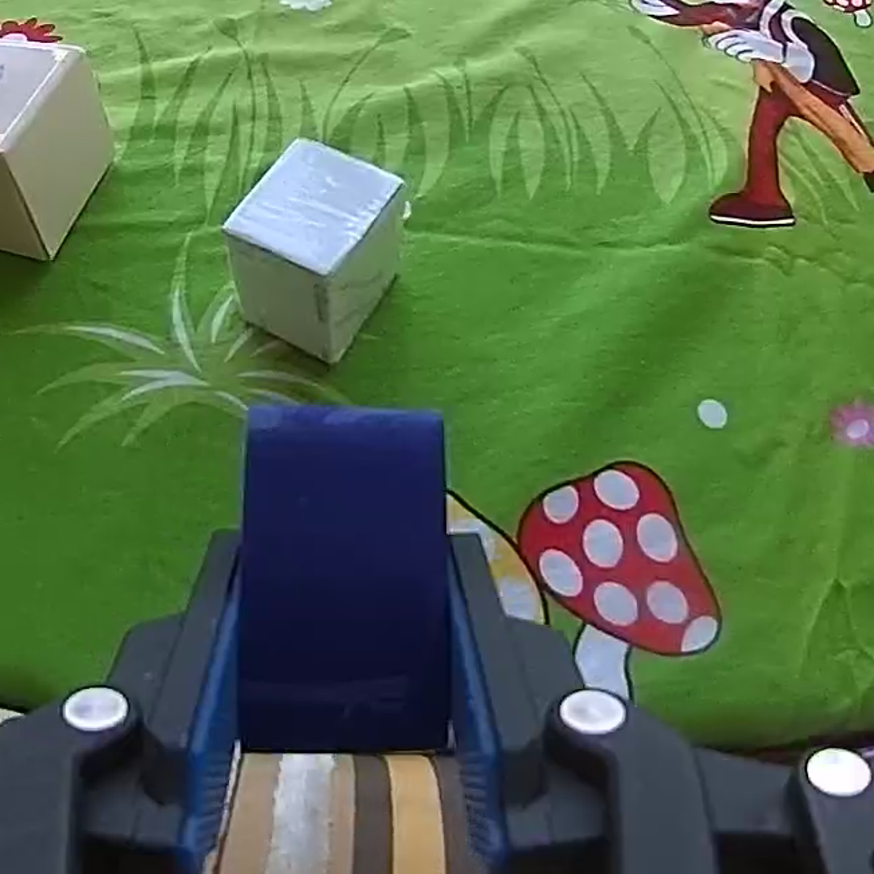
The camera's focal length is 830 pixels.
is the blue block at pixel (x=339, y=511) over 5 cm wide
Write 1 for yes and 0 for no. 0
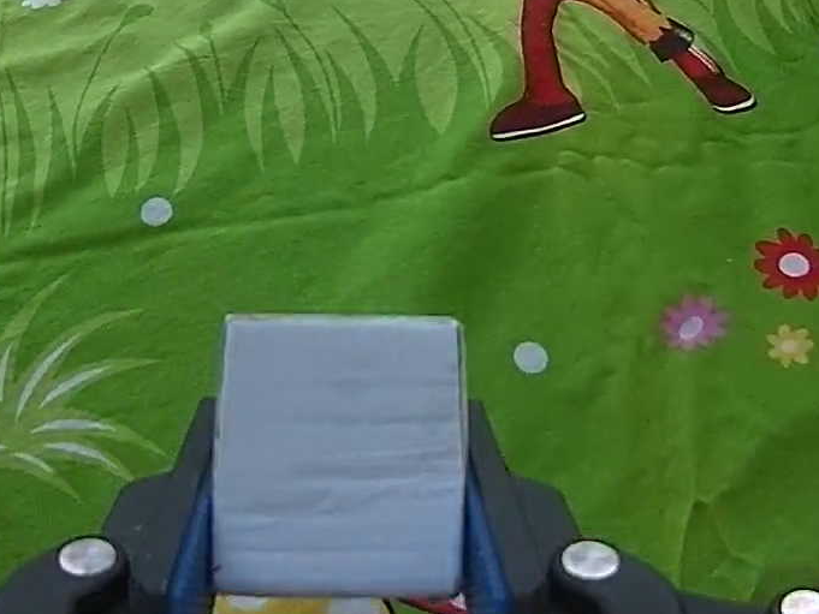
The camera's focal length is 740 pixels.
is the small pale blue-grey box at pixel (x=342, y=418) over 5 cm wide
Write 1 for yes and 0 for no. 0
